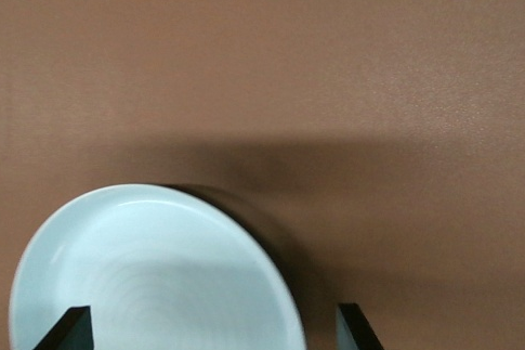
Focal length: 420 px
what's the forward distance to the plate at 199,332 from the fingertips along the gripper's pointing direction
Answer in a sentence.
The forward distance from the fingertips along the gripper's pointing direction to the plate at 199,332 is 7.3 centimeters.
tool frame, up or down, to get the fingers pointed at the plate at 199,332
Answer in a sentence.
For pointing at the plate at 199,332, the required vertical shift in gripper coordinates is down.
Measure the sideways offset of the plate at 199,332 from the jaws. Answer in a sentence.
In the left-right direction, the plate at 199,332 is displaced from the claw by 1.3 centimeters left.
